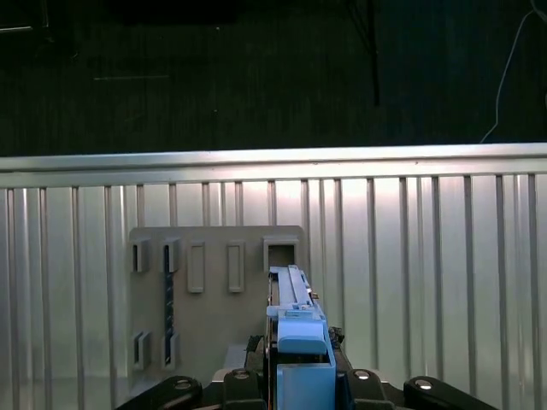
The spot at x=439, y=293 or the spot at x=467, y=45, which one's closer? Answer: The spot at x=439, y=293 sits closer.
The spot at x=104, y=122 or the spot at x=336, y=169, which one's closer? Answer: The spot at x=336, y=169 sits closer.
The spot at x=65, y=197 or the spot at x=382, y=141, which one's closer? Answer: The spot at x=65, y=197 sits closer.
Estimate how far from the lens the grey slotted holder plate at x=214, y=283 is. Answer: I'd estimate 396 mm.
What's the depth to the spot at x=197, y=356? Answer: Looks like 401 mm.
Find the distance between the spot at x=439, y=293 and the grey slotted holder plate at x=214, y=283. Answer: Straight line: 271 mm.
